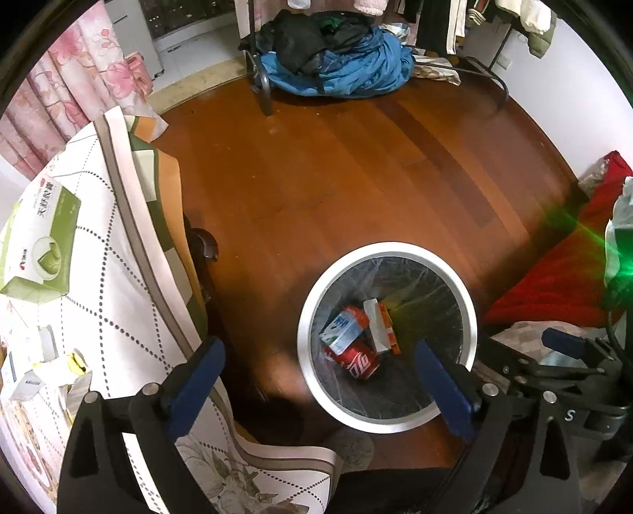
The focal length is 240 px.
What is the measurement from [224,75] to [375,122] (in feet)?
2.51

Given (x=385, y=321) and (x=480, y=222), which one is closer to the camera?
(x=385, y=321)

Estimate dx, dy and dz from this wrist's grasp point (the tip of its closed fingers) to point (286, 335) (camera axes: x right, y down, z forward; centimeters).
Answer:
(-7.1, 11.5, 39.5)

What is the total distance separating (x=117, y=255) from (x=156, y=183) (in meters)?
0.18

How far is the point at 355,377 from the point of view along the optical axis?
1.399 ft

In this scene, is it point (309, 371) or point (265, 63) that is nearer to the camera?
point (309, 371)

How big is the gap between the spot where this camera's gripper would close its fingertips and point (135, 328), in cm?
12.9

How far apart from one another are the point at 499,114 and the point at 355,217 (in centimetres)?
119.3

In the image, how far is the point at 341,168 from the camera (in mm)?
656

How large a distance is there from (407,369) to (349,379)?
0.355ft

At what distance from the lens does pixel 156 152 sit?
25.3 centimetres

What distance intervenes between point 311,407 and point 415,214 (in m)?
0.56

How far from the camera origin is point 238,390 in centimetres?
48.1

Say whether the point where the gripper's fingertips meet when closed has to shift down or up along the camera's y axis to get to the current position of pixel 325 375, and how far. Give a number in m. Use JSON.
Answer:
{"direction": "down", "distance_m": 0.113}

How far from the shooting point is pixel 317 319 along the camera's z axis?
1.048 feet

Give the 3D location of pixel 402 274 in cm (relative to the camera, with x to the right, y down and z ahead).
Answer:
(12.6, 0.9, 34.6)

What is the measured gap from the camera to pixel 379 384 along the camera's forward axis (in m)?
0.39

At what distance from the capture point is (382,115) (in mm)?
741

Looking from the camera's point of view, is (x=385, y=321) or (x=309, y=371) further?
(x=385, y=321)

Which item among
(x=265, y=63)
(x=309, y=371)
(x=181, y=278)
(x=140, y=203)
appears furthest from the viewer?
(x=265, y=63)

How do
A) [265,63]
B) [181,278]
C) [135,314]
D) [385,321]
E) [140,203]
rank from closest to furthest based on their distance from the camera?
1. [135,314]
2. [140,203]
3. [181,278]
4. [385,321]
5. [265,63]

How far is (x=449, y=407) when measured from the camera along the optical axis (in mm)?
70

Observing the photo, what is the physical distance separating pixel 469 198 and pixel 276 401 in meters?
0.81

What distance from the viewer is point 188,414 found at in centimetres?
6.8

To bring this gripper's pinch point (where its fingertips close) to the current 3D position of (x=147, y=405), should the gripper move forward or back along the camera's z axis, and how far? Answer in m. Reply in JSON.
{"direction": "back", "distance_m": 0.076}

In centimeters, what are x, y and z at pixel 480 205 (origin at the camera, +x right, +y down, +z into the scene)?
(53.9, -21.0, 65.3)

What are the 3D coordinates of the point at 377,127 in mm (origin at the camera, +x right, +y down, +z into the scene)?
(205, -483, 717)
